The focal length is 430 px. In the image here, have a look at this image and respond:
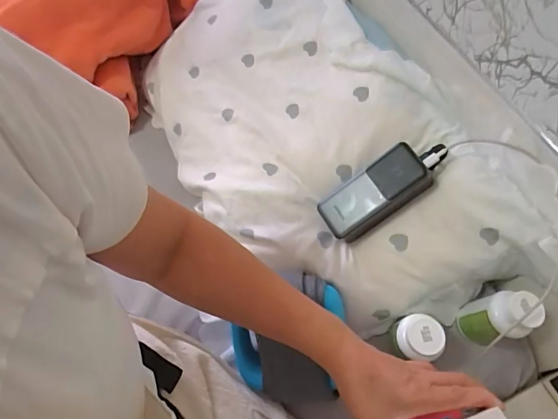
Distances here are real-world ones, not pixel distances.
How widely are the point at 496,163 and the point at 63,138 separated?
0.461 m

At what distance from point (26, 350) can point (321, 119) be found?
17.79 inches

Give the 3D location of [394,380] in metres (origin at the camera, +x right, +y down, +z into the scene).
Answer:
(0.105, 0.155, 0.391)

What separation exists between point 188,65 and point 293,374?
51.4cm

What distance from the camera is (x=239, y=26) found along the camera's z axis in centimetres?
67.4

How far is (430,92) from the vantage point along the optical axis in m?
0.551

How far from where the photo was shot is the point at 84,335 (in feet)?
0.778

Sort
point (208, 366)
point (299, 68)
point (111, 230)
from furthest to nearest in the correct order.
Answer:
1. point (299, 68)
2. point (208, 366)
3. point (111, 230)

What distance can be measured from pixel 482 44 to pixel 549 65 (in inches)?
3.41

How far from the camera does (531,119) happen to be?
447mm

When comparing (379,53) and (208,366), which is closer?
(208,366)

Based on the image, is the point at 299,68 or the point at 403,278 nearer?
the point at 403,278

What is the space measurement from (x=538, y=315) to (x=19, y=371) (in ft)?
1.541

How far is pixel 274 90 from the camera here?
0.615 metres

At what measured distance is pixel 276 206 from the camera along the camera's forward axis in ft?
1.811

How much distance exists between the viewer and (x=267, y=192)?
0.557m

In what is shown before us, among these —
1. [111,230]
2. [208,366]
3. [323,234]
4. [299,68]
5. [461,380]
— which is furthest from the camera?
[299,68]

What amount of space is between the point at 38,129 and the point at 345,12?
0.487 meters

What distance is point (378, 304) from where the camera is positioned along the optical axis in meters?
0.522

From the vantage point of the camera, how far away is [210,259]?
38.7cm

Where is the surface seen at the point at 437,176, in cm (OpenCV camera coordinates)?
(18.9, -4.0, 51.2)

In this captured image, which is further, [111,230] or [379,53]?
[379,53]

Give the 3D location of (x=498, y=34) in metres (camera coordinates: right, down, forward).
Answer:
(0.236, -0.187, 0.461)
